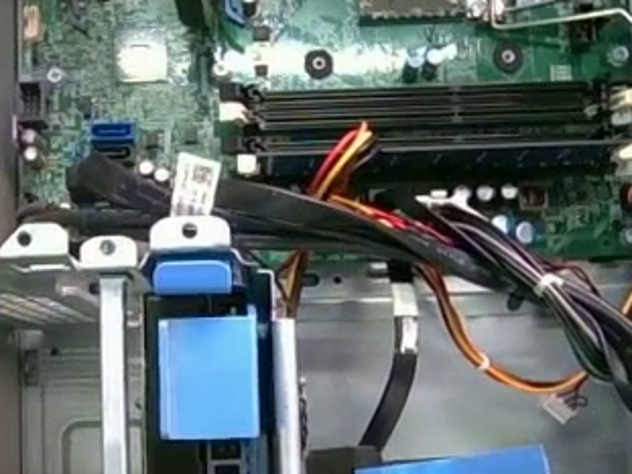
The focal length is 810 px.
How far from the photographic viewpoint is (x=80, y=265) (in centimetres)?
17.1

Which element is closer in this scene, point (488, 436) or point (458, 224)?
point (458, 224)

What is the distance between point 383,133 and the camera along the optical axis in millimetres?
323

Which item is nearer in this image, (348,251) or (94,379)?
(348,251)

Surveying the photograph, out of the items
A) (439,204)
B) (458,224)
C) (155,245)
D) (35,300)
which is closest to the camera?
(155,245)

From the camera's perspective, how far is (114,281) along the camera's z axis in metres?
0.173

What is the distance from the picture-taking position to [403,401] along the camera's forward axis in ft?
0.872

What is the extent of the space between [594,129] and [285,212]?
0.146 metres

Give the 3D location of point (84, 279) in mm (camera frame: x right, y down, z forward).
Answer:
(-54, 10, 185)

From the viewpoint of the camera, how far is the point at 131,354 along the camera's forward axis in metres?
0.174

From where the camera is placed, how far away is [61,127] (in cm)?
31.6

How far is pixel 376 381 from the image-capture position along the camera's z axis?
327 millimetres

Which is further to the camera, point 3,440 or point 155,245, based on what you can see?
point 3,440

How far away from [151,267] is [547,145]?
7.05 inches

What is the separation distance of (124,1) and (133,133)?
57mm

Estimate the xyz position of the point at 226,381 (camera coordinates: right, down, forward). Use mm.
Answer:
(-19, 31, 169)

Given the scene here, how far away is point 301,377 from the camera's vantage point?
324 mm

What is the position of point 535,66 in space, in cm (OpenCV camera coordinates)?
(8.5, -6.6, 33.8)

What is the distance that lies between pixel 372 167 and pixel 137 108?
96mm

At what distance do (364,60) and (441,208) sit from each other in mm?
75

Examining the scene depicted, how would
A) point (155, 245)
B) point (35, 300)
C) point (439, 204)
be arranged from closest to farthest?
point (155, 245), point (35, 300), point (439, 204)

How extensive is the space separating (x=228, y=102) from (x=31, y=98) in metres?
0.077

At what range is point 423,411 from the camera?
12.84 inches
